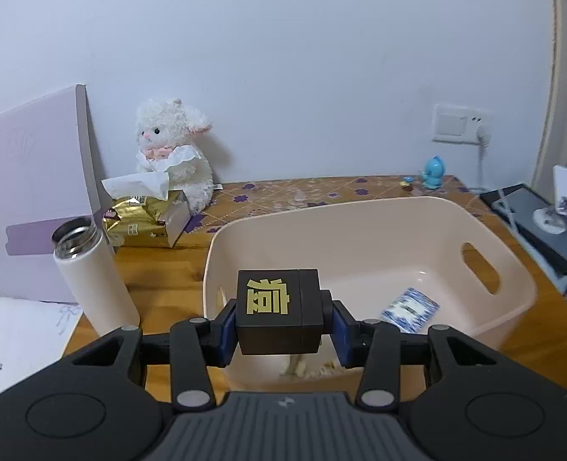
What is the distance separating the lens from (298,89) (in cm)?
59.8

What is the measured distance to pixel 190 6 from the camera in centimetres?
48.6

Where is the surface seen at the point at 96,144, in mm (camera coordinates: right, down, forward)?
(-446, -204, 632)

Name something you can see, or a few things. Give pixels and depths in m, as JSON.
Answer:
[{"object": "wooden table", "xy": [159, 268], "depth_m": 0.465}, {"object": "wall socket", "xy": [460, 123], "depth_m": 0.632}, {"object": "black box", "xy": [279, 313], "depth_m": 0.131}, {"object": "blue-and-white packet", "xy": [409, 308], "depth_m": 0.338}]

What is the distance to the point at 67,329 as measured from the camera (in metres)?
0.64

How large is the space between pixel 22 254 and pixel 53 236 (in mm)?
613

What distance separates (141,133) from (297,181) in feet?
1.14

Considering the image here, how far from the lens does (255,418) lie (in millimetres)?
54

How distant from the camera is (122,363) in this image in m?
0.07

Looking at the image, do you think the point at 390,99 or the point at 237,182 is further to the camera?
the point at 237,182

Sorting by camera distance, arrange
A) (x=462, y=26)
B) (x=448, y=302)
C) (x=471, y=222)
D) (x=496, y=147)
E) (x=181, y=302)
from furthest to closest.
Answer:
(x=496, y=147) > (x=462, y=26) > (x=181, y=302) > (x=448, y=302) > (x=471, y=222)

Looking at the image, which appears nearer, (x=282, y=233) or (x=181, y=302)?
(x=282, y=233)

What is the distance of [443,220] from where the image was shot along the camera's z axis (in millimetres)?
364

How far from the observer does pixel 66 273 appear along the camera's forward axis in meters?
0.27

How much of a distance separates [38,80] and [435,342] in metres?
0.87

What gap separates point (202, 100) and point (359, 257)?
45.4 cm

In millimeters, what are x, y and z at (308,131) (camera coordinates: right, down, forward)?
(52, -211, 649)

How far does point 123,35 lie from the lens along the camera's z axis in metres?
0.50
